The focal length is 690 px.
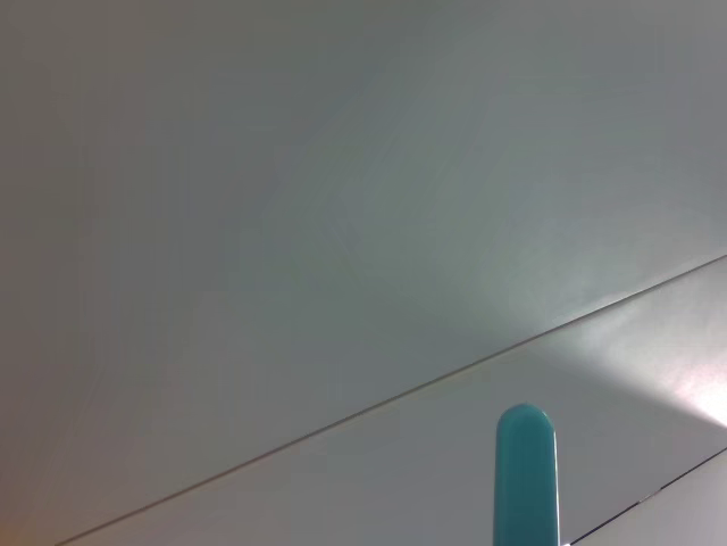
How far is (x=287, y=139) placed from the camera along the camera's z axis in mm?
412

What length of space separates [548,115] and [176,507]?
0.398m

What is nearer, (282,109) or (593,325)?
(282,109)

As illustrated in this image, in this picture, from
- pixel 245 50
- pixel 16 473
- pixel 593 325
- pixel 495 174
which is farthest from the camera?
pixel 593 325

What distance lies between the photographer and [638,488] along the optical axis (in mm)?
916

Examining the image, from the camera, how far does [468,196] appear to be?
0.503 meters

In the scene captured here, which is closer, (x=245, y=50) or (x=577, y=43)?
(x=245, y=50)

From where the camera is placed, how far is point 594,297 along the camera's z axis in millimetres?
642

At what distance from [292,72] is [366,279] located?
6.42 inches

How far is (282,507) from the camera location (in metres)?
0.583

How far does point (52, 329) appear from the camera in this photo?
40.1 cm

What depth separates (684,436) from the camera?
2.941 ft

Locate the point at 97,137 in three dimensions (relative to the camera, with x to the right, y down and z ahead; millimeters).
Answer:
(-133, -72, 359)

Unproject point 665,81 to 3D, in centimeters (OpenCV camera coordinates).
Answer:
(23.8, -15.0, 53.9)

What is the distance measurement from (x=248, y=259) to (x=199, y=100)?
4.24 inches

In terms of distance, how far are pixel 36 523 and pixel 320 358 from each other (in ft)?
0.718

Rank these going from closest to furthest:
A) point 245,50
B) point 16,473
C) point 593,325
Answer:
1. point 245,50
2. point 16,473
3. point 593,325

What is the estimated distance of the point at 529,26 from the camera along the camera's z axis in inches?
17.91

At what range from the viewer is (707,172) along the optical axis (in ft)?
2.046

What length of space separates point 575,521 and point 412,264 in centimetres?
53.3

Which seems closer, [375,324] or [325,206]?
[325,206]

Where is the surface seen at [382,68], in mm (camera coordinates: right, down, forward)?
(16, -125, 419)

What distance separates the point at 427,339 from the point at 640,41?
10.71 inches
